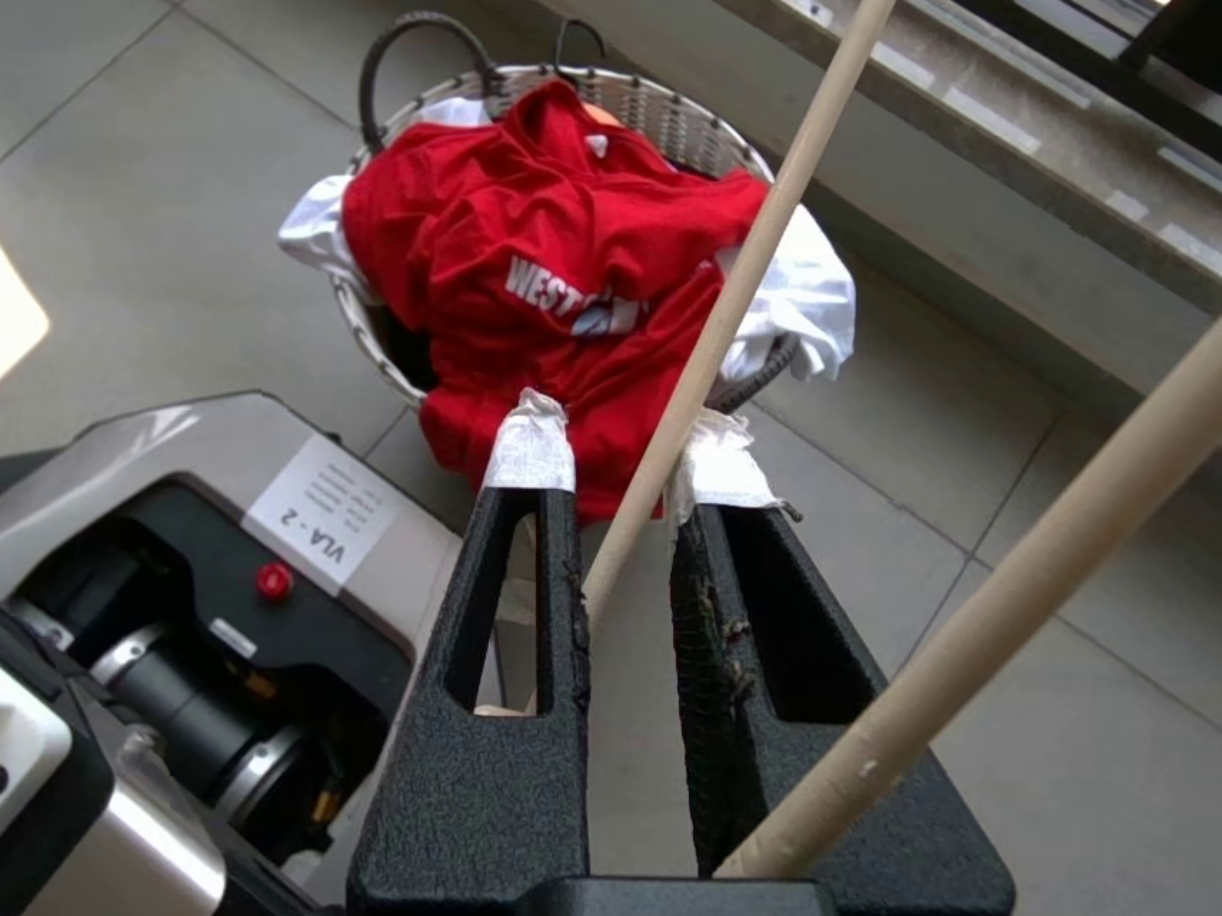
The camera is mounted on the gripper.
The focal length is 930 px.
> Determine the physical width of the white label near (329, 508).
Roughly 9.9 centimetres.
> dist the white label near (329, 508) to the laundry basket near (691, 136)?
roughly 42.8 centimetres
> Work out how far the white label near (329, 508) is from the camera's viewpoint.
75.3 centimetres, roughly.
